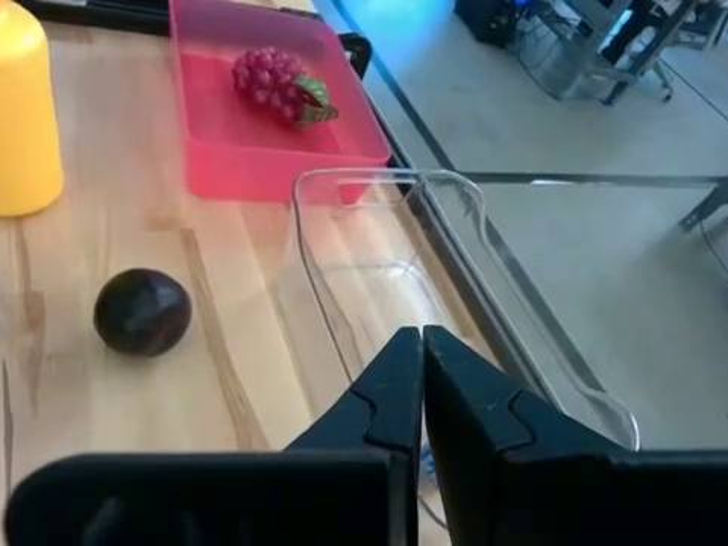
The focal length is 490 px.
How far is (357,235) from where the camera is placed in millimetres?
483

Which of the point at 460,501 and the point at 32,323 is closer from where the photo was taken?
the point at 460,501

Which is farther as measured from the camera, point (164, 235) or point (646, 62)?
point (646, 62)

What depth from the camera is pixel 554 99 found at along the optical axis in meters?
3.121

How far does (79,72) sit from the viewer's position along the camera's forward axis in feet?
1.618

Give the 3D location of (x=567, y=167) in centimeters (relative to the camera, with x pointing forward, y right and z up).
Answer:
(259.1, 109.4, 56.5)

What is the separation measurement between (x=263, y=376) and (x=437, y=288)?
0.194 metres

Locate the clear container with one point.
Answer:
(486, 304)

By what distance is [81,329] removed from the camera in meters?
0.336

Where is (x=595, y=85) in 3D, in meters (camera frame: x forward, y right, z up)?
(3.348, 1.614, 1.305)

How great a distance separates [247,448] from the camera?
1.066ft

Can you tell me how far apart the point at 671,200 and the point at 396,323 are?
2.955 meters

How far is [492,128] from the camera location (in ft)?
8.450

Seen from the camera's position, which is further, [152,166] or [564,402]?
[152,166]

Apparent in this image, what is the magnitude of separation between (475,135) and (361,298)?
2221 mm

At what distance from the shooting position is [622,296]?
2.036 m

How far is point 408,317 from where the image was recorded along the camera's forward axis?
44.1 centimetres

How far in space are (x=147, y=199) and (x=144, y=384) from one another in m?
0.170
